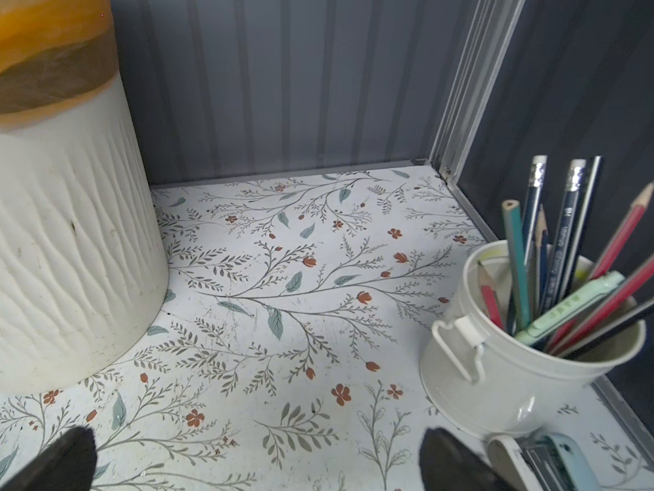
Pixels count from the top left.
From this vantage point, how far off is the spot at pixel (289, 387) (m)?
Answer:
0.29m
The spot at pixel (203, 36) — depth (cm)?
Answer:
41cm
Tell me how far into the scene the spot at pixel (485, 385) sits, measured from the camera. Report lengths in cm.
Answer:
25cm
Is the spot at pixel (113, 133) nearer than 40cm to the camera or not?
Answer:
Yes
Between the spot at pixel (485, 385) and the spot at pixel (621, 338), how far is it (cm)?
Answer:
8cm
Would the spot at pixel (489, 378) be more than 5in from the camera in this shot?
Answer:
Yes
